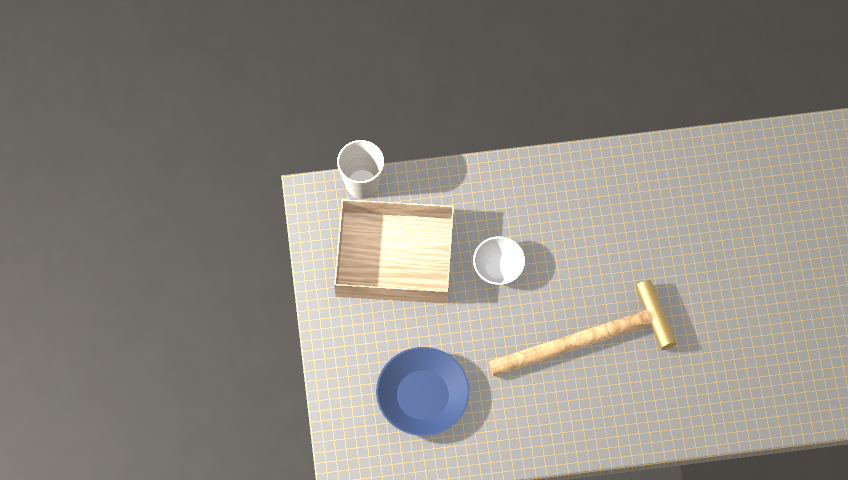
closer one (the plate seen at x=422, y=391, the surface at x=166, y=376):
The plate seen at x=422, y=391
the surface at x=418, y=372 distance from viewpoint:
11.6 feet
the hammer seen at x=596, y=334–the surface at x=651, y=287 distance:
0.4 feet
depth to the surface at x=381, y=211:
11.9 feet
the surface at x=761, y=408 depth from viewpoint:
11.5 feet
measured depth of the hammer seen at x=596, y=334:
11.6 feet
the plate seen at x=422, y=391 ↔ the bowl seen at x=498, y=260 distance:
0.8 feet
